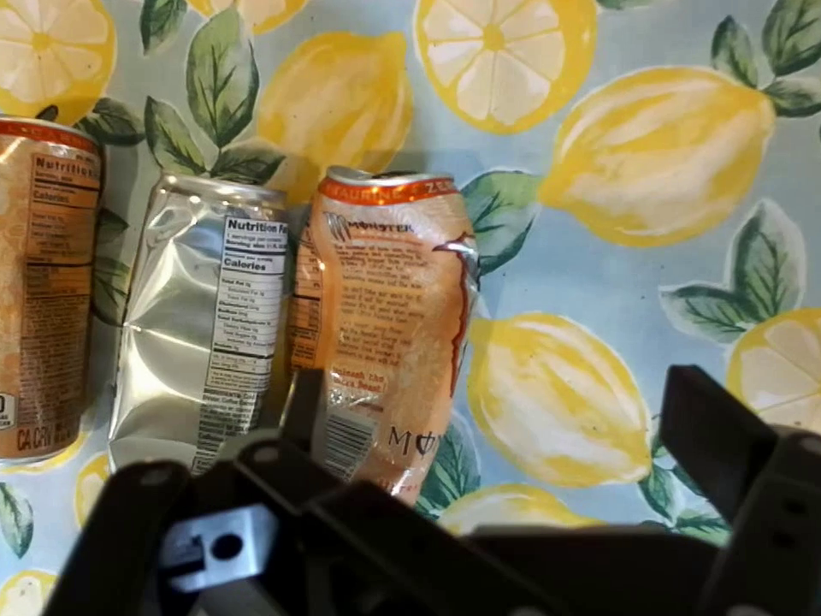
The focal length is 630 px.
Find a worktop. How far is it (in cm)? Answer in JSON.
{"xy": [625, 275], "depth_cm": 26.9}
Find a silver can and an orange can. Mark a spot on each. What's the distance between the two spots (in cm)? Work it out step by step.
Silver can: pixel (168, 324), depth ≈ 26.3 cm
Orange can: pixel (21, 291), depth ≈ 27.4 cm
Gap across the image ≈ 6.9 cm
Depth gap = 27.4 − 26.3 = 1.1 cm
Distance = √(gap across the image² + depth gap²) = √(6.9² + 1.1²) = 7.0 cm
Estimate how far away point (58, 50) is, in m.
0.315
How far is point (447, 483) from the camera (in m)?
0.296
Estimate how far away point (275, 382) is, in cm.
30.4
